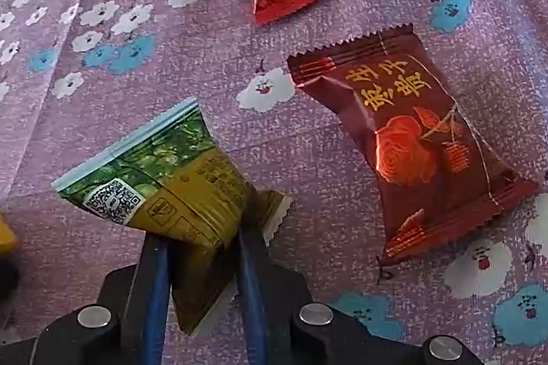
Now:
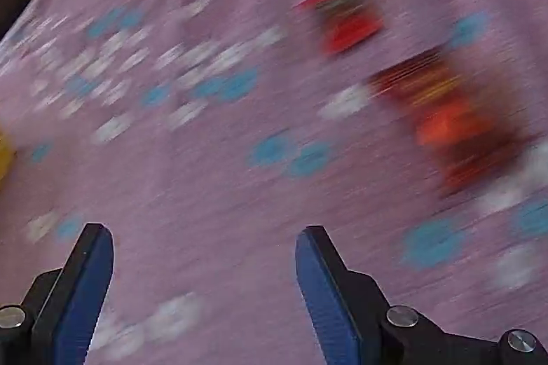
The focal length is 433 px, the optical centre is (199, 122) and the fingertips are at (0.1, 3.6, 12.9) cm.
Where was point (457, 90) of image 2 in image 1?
[425, 95]
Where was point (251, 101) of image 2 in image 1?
[142, 77]
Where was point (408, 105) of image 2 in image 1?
[349, 106]
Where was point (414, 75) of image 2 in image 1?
[365, 62]
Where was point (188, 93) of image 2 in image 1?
[78, 60]
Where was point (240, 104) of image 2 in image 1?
[129, 78]
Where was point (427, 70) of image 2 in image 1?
[384, 57]
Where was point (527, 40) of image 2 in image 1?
[529, 37]
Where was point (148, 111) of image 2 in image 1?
[34, 77]
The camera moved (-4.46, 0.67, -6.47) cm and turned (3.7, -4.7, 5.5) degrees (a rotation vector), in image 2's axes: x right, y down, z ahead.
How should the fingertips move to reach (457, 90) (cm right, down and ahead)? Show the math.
Same point in image 1: (425, 95)
Lens distortion: too large to triangulate
Estimated depth ≈ 17.5 cm
Right of the camera ≈ 12.0 cm
Down from the camera ≈ -1.5 cm
Offset = (right, down, depth) − fingertips = (12.0, -1.5, 17.5) − (0.1, 3.6, 12.9) = (11.9, -5.1, 4.6) cm
Between the fingers? no
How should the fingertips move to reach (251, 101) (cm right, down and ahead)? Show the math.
Same point in image 1: (142, 77)
Lens distortion: small
Without the rotation = (142, 77) rotated by (-3.7, 4.7, -5.5) degrees = (175, 109)
Disparity in x = 175 − 251 = -76 px
Pixels from centre = 175 − 199 = -24 px
Depth = (focal length × move right − pixels from centre × move ahead) / disparity = (433 × (-4.46) − (-24) × (-6.47)) / (-76) = (-1931.18 − 155.28) / (-76) = -2086.46 / (-76) = 27.5 cm
Right of the camera = (x − centre x) × depth / focal length = (251 − 199) × 27.5 / 433 = 3.3 cm
Down from the camera = (y − centre y) × depth / focal length = (101 − 122) × 27.5 / 433 = -1.3 cm
Offset = (right, down, depth) − fingertips = (3.3, -1.3, 27.5) − (0.1, 3.6, 12.9) = (3.2, -4.9, 14.6) cm
Between the fingers? no
